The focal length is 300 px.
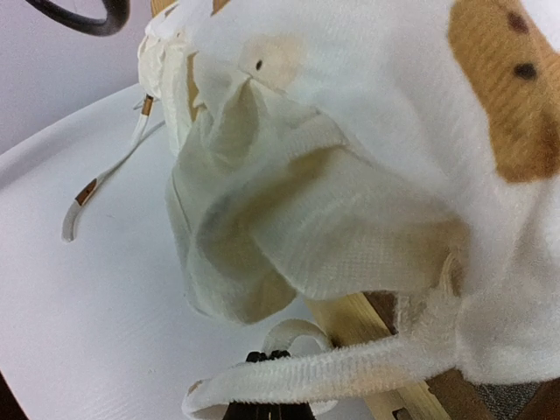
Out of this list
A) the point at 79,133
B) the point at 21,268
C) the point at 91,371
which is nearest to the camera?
the point at 91,371

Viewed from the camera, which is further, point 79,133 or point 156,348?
point 79,133

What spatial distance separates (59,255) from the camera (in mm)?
212

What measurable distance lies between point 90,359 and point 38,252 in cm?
13.3

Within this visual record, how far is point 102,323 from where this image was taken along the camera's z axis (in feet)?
0.555

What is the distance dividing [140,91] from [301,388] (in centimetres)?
52.9

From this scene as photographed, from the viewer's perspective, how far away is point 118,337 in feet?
0.532

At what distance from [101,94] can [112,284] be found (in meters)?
0.451

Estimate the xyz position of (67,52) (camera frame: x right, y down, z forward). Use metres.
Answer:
(-0.366, -0.282, 0.395)

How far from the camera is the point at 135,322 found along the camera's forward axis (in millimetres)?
170

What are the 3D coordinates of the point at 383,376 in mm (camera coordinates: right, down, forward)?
(25, 37, 57)

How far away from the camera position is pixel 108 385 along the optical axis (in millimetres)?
139

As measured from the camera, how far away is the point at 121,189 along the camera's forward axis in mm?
269

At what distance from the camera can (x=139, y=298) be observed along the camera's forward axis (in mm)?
182

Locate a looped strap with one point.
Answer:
(332, 372)

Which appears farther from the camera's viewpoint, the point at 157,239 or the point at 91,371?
the point at 157,239

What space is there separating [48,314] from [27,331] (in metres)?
0.024

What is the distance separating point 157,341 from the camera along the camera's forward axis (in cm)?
16.1
